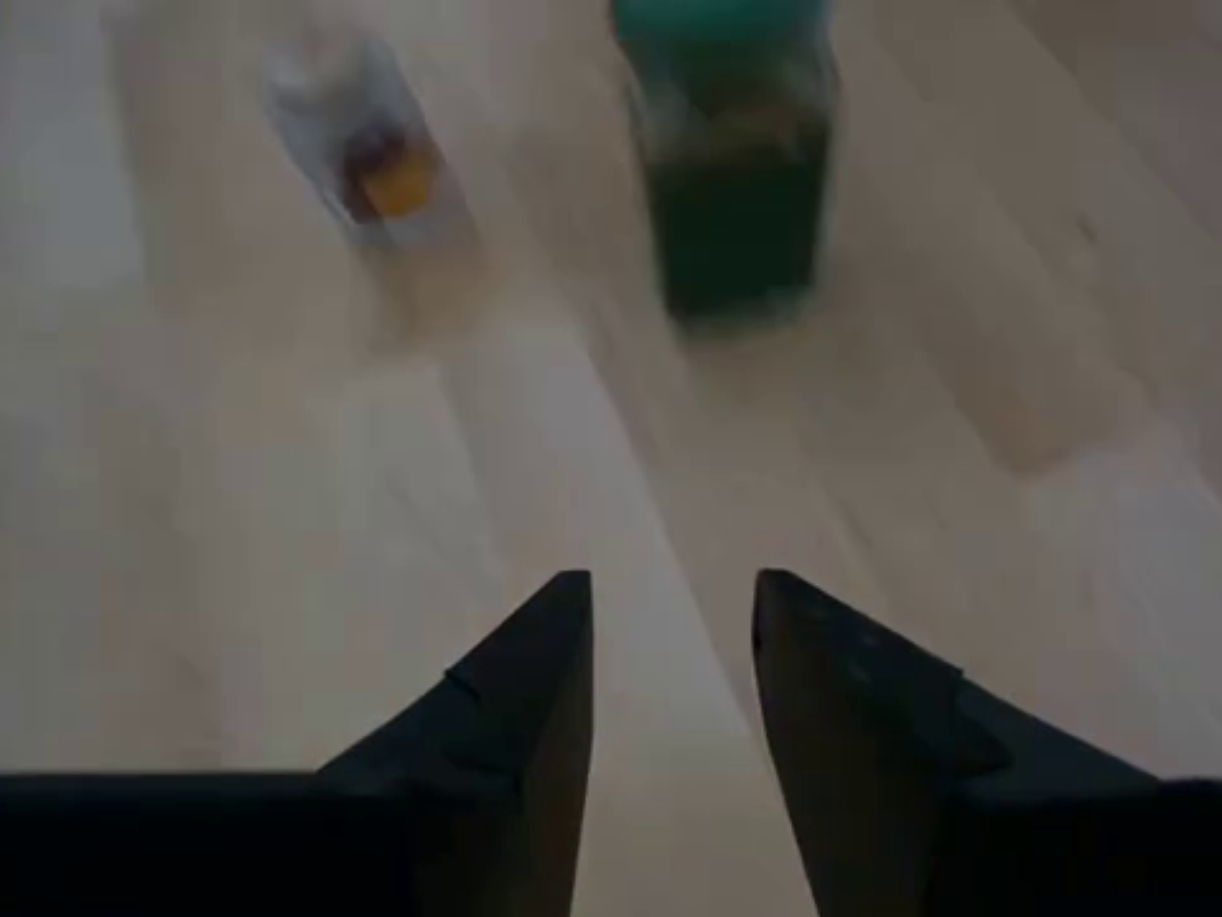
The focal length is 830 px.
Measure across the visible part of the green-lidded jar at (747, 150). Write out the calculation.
Physical span ≈ 4.3 cm
Endpoints: (643, 162), (828, 142)
Span in the image = √((828 - 643)² + (162 - 142)²) = 186 px
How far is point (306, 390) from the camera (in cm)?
25.4
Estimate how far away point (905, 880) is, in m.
0.065
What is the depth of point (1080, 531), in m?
0.203
